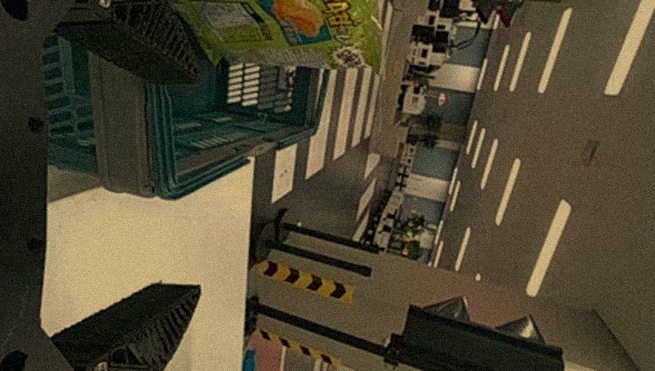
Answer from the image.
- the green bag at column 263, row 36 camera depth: 0.35 m
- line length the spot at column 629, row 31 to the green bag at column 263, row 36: 4.31 m
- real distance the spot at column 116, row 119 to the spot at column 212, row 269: 0.45 m
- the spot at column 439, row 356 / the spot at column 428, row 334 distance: 0.11 m
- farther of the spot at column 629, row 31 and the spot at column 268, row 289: The spot at column 629, row 31
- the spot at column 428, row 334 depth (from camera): 1.66 m
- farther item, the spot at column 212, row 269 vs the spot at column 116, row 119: The spot at column 212, row 269
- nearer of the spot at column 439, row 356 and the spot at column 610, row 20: The spot at column 439, row 356
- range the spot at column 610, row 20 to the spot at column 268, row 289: 4.63 m
